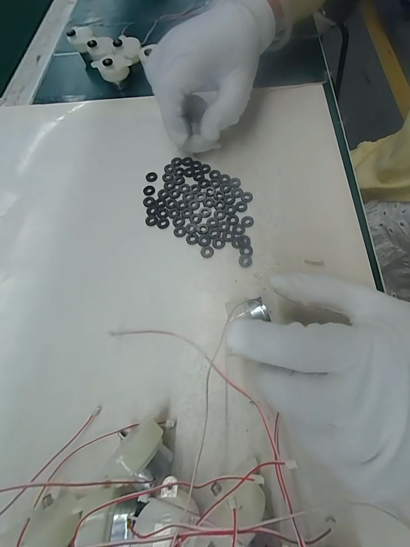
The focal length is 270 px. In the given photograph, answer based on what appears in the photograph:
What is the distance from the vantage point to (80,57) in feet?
1.14

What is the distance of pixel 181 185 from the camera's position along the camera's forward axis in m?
0.25

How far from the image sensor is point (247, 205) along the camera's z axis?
233 millimetres

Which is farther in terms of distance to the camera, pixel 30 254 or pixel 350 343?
pixel 30 254

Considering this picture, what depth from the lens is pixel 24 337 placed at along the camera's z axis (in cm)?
22.2

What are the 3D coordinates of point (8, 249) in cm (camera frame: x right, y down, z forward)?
(-16.4, -2.4, 25.5)

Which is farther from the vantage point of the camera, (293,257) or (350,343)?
(293,257)

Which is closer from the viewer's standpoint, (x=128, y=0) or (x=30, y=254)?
(x=30, y=254)

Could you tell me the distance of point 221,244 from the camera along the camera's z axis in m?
0.22

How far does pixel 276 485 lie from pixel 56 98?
424 mm

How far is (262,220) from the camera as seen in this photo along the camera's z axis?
0.734ft

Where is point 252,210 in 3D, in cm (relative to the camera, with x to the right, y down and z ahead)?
(4.5, -5.7, 22.9)

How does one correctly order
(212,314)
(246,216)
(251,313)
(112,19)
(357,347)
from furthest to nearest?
(112,19) > (246,216) > (212,314) > (251,313) > (357,347)

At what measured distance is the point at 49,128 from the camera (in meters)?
0.30

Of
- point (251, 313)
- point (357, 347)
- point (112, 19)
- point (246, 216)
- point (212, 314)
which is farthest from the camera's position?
point (112, 19)

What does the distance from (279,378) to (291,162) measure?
0.19 meters

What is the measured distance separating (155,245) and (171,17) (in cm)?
34.5

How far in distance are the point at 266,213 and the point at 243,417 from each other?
15.4 cm

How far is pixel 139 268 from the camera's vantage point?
0.23 meters

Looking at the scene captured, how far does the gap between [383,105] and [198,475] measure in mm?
2115

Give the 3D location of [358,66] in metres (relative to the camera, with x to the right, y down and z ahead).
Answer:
(0.909, -1.214, 1.361)

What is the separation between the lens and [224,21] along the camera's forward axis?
210mm
